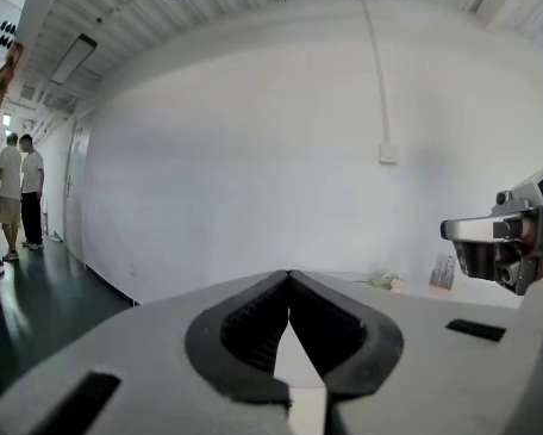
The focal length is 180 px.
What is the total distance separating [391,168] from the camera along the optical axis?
742 mm

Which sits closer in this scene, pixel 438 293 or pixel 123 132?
pixel 438 293

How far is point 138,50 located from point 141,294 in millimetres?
2533

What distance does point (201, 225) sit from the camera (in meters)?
1.097

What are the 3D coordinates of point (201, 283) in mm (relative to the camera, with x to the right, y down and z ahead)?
(-450, 433, 1140)

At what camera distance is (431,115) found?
0.630 meters

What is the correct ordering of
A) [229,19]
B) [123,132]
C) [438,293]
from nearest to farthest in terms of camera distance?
[438,293] → [229,19] → [123,132]

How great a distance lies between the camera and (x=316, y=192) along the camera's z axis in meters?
0.867

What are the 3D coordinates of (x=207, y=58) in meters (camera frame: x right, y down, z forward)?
(-0.515, -1.167, 1.002)

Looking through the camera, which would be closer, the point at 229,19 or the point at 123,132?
the point at 229,19

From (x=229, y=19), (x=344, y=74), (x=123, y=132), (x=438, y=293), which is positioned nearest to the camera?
(x=438, y=293)

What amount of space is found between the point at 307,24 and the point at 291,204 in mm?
1213

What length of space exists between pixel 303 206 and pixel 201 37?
1632 millimetres

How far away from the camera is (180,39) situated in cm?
108.4

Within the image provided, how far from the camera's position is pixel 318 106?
0.814 m

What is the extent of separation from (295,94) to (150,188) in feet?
4.016

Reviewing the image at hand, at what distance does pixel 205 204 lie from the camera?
1.075 metres

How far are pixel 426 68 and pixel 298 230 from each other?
1207 mm

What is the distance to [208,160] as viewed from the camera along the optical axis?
3.427 feet

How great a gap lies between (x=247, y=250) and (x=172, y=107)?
1188 millimetres

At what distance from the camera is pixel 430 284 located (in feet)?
2.087

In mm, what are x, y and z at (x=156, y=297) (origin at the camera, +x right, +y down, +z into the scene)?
(-919, 669, 1317)
